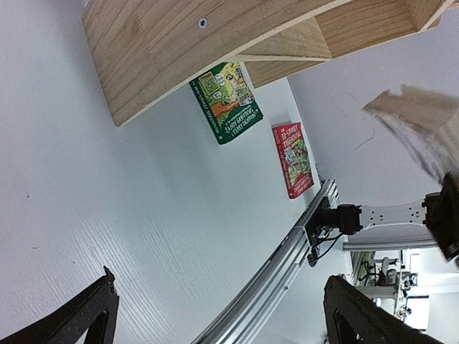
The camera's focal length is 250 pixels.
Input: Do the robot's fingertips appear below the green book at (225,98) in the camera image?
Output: yes
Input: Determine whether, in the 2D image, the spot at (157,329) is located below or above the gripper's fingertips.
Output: below
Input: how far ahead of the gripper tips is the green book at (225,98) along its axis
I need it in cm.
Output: 42.2
